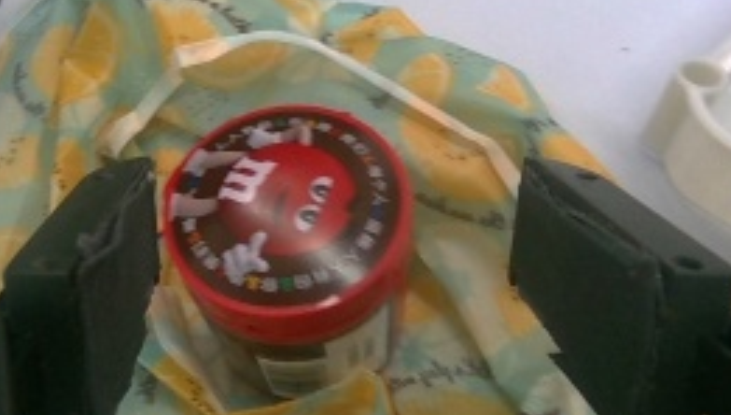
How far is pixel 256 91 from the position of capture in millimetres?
218

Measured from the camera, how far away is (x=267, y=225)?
14.9 centimetres

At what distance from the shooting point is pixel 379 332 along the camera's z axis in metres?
0.171

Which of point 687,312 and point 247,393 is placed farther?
point 247,393

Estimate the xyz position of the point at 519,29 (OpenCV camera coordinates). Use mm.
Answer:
(72, -85, 296)

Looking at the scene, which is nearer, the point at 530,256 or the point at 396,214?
the point at 530,256

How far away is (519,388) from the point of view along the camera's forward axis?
0.188m

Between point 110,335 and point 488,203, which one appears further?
point 488,203

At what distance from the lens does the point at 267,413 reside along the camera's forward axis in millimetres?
175

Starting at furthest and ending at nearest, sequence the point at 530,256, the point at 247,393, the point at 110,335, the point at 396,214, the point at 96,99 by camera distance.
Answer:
the point at 96,99 → the point at 247,393 → the point at 396,214 → the point at 530,256 → the point at 110,335

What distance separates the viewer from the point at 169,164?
0.762 ft

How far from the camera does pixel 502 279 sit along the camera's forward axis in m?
0.197

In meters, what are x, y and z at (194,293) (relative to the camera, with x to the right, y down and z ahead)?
(-0.042, 0.021, 0.146)

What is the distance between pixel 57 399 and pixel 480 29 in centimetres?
26.9

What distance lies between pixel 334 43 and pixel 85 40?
100mm

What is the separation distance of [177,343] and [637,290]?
0.135 m

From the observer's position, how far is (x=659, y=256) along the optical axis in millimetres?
76

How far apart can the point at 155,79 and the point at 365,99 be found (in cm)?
8.0

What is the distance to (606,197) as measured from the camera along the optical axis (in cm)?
9.1

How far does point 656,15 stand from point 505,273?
178mm

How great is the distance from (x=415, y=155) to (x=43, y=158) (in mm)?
127

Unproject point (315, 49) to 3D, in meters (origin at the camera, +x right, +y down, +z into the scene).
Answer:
(-0.017, -0.054, 0.206)

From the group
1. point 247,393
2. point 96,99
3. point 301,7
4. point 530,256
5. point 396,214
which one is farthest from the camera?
point 301,7
